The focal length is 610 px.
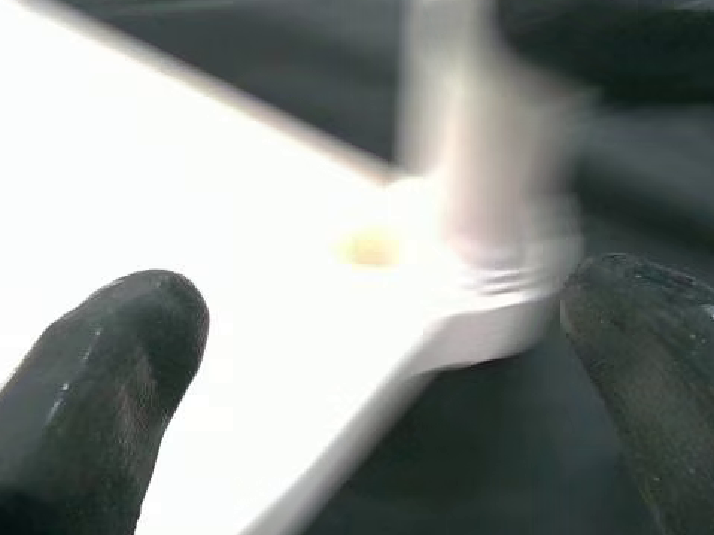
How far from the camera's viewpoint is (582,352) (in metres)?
0.098

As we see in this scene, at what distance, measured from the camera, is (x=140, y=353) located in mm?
75

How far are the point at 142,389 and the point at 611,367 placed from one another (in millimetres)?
65

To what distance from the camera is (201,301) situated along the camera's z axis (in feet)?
0.328

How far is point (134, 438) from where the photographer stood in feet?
0.244

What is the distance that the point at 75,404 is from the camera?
6.3 cm

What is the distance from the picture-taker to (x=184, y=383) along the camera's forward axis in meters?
0.092

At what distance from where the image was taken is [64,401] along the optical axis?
6.2cm

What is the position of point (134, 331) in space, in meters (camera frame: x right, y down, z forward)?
(-0.028, 0.008, 0.076)

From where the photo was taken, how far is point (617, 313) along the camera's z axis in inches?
3.40

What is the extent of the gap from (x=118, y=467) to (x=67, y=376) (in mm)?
13

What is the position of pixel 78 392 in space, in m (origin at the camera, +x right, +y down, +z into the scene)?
(-0.030, 0.013, 0.064)

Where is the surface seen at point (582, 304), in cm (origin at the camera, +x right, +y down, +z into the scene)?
(3.5, 0.6, 9.6)

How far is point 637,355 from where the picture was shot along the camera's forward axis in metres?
0.081

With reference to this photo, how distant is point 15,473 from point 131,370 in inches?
0.75
